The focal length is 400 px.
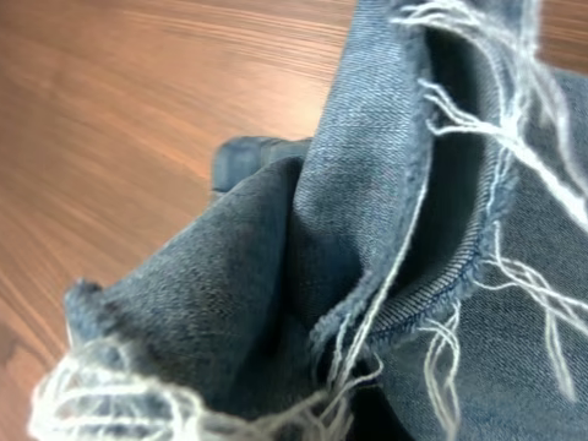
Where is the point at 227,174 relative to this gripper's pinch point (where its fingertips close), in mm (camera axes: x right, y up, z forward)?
(-43, 61, 133)

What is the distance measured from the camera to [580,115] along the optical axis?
7.43 inches

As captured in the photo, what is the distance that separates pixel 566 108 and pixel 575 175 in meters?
0.035

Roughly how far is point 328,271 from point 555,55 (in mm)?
197

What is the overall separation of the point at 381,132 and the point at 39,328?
1.397 ft

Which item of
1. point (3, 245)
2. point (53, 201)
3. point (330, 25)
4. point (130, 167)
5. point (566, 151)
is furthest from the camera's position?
point (3, 245)

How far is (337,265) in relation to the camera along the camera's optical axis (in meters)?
0.087

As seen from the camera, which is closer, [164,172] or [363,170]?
[363,170]

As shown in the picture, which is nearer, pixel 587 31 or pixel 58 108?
pixel 587 31

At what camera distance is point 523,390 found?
0.620 feet

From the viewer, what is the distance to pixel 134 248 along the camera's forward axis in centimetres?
33.8

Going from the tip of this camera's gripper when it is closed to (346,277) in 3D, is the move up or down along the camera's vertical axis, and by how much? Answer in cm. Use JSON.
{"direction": "up", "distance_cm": 2.2}

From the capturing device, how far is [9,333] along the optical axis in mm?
416

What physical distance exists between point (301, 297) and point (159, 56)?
1.032 ft

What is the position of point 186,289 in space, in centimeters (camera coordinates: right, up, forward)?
(-1.9, -1.2, 7.3)

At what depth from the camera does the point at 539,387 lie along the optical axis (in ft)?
0.610

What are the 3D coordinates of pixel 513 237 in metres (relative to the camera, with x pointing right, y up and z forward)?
(0.115, -0.009, 0.201)

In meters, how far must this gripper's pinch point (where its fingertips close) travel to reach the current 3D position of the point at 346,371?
0.021

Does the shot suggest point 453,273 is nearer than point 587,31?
Yes

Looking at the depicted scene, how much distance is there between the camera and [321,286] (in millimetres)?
89

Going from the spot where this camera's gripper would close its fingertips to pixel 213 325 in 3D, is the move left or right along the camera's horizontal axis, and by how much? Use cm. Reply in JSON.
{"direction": "left", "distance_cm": 1.9}

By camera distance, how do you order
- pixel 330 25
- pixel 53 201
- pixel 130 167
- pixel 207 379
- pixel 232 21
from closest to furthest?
1. pixel 207 379
2. pixel 330 25
3. pixel 232 21
4. pixel 130 167
5. pixel 53 201

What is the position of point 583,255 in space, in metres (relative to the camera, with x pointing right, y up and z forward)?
(0.140, -0.017, 0.182)

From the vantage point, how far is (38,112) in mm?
416

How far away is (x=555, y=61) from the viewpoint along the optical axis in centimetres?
20.0

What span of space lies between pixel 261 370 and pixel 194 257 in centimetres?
2.5

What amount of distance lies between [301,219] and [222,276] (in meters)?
0.024
